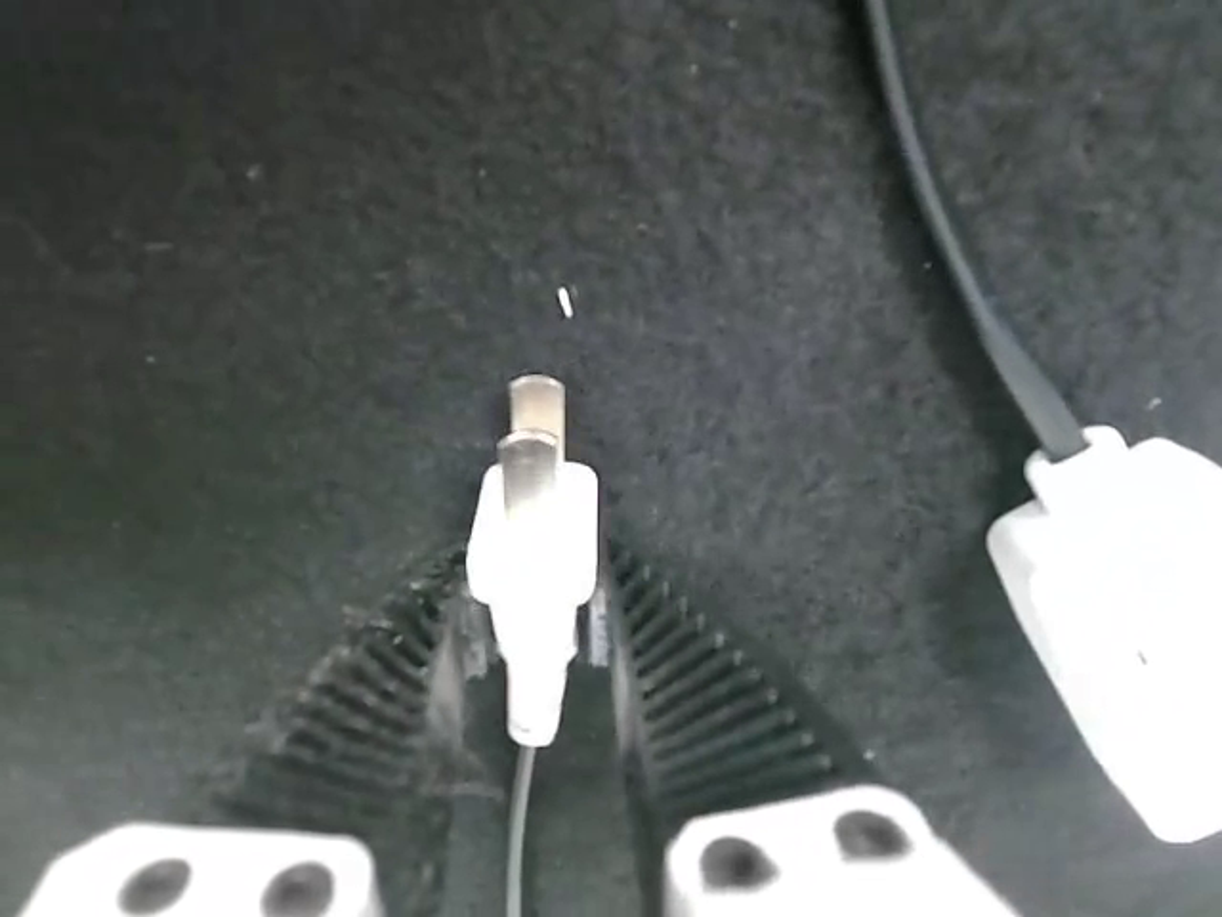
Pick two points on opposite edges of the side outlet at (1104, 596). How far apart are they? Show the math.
Physical size ≈ 4.9 cm
Endpoints: (1104, 426), (1104, 772)
Apparent size = 772 − 426 = 346 px
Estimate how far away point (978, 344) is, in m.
0.110
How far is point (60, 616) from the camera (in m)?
0.122
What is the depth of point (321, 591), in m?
0.121
